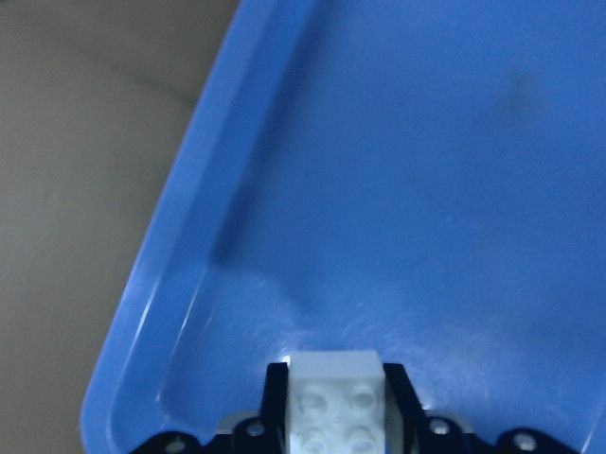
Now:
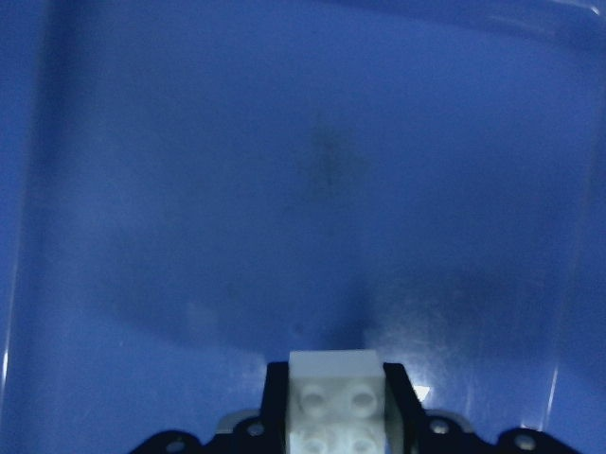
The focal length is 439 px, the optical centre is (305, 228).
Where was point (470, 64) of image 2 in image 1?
out of view
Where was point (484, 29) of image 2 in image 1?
out of view
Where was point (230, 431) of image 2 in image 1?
on the gripper
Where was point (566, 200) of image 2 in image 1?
out of view
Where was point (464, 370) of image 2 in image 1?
out of view
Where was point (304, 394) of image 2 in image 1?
moved
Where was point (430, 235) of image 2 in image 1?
out of view
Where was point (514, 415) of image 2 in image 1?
out of view
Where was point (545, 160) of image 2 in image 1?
out of view
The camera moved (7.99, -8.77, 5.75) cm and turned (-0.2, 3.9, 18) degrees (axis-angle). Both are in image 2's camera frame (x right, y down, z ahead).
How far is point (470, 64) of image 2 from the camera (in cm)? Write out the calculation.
In image 1: out of view, so can't triangulate
Depth ~ 17.3 cm
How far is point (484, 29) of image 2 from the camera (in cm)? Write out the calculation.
In image 1: out of view, so can't triangulate
Depth ~ 17.2 cm
